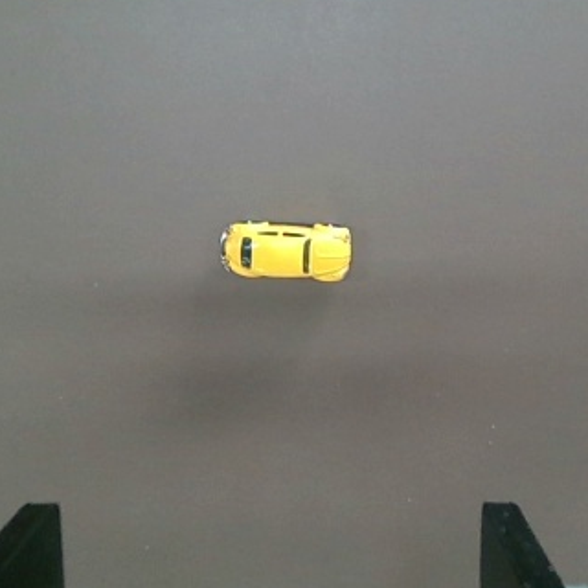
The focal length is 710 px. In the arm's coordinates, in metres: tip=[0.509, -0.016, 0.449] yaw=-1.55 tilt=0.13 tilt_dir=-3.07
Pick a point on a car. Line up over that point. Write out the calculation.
Car: pixel (285, 250)
Spot straight below the gripper: (302, 203)
Error right in the image ≈ -0.014 m
Error up in the image ≈ -0.034 m
Image right, in the arm's axes = (cos(yaw), sin(yaw)) = (cos(-1.55), sin(-1.55)) = (0.021, -1.000)
Image up, in the arm's axes = (-sin(yaw), cos(yaw)) = (1.000, 0.021)
Move = error right · image right + error up · image up = -0.014 · (0.021, -1.000) + (-0.034) · (1.000, 0.021) = (-0.034, 0.013) m
New position = tip + move = (0.509, -0.016) + (-0.034, 0.013) = (0.475, -0.003) m
Distance to move = √((-0.034)² + 0.013²) = 0.036 m
Lined up before the move (within 0.02 m)? 0.036 ≥ 0.02, so no
